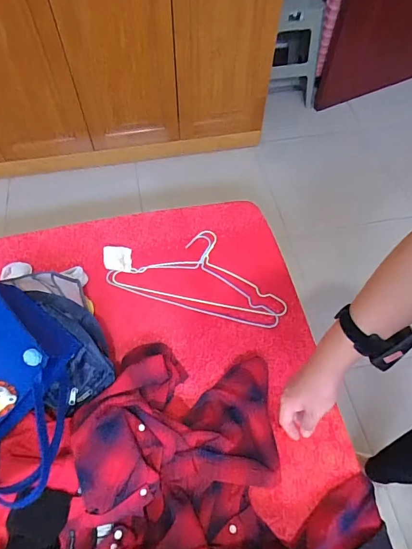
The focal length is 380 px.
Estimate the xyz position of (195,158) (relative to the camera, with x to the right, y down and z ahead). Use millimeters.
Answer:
(-58, -617, 2009)

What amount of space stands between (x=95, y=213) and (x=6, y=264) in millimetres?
964

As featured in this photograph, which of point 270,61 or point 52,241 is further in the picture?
point 270,61

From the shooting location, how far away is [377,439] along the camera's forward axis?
1228 mm

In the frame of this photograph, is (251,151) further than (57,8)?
Yes

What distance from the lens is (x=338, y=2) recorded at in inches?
88.77

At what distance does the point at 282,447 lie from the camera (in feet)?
2.531

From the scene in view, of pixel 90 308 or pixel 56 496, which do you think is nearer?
pixel 56 496

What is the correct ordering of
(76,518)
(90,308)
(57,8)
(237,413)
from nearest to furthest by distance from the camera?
(76,518)
(237,413)
(90,308)
(57,8)

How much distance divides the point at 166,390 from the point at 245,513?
10.32 inches

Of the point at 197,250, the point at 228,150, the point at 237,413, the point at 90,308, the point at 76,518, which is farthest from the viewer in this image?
the point at 228,150

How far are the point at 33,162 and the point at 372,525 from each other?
1.917 m

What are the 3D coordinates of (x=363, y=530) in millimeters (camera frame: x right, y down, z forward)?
(284, 463, 680)

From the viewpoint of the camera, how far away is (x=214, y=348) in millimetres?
875

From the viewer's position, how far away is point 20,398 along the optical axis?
662mm

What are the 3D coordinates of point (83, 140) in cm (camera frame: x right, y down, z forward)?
(-57.9, -63.2, 178.3)

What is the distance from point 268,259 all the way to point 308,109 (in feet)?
6.042

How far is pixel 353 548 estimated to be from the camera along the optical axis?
66.2 centimetres

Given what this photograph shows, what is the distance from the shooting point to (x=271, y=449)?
71.6 cm

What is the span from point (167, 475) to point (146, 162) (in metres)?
1.620

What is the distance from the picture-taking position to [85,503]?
62.3cm

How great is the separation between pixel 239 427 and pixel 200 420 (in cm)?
7.7

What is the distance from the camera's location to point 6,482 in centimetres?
57.5
